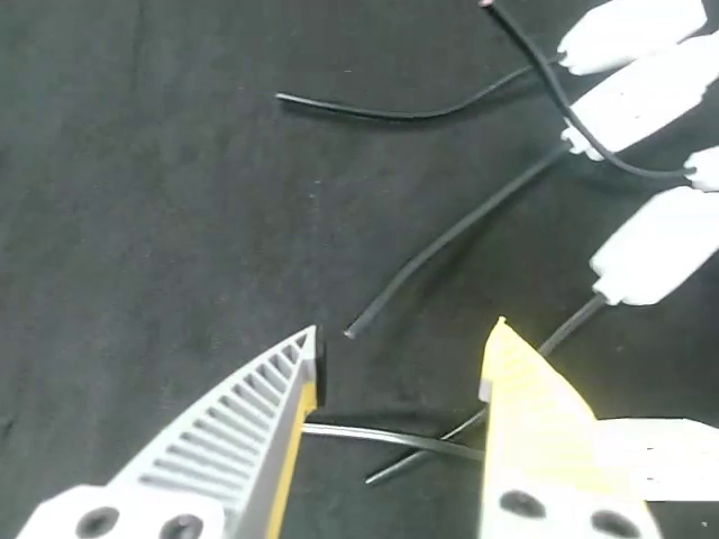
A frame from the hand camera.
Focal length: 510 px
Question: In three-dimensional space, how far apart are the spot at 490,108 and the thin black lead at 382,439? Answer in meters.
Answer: Roughly 0.154 meters

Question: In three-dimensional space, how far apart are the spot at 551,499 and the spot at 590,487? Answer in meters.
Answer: Roughly 0.008 meters

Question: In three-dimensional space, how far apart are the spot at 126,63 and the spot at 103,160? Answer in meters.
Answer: Roughly 0.043 meters

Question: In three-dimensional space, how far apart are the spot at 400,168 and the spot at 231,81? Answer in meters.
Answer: Roughly 0.083 meters

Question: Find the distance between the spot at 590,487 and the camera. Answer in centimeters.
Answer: Roughly 7.6 centimeters

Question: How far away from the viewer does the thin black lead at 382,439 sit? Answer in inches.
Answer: Roughly 8.6 inches

